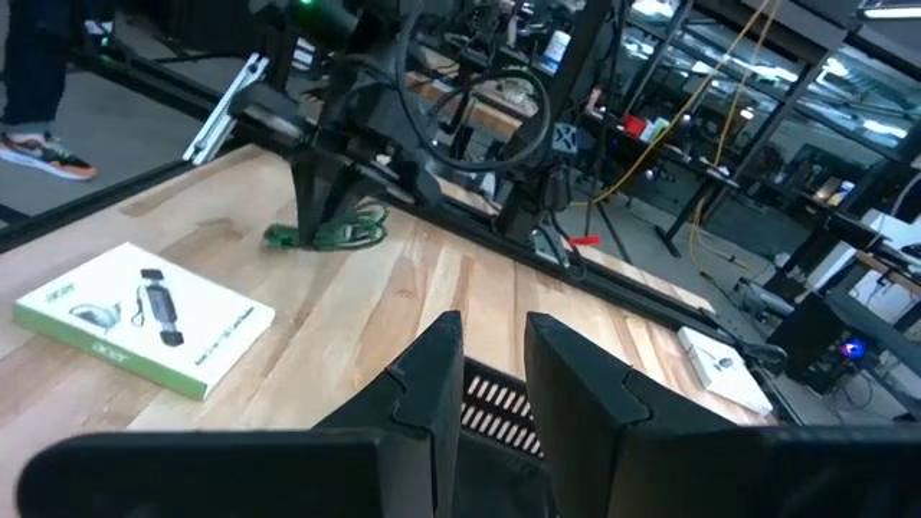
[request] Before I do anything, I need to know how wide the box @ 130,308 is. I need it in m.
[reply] Around 0.117 metres across.
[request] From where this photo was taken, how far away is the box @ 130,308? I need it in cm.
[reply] That's 28.6 centimetres.
